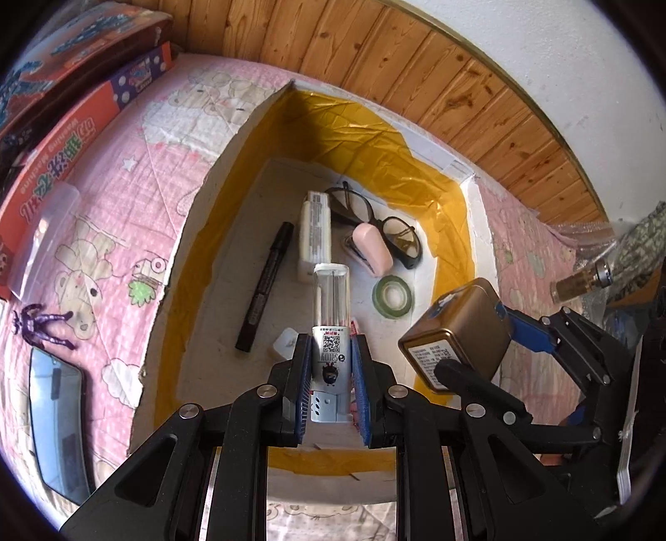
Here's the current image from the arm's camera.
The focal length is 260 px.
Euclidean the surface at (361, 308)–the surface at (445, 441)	0.205 metres
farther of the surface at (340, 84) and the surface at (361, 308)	the surface at (340, 84)
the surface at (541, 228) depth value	0.570 metres
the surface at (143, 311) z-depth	0.189 metres
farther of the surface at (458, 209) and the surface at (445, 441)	the surface at (458, 209)
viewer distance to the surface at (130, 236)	0.203 metres
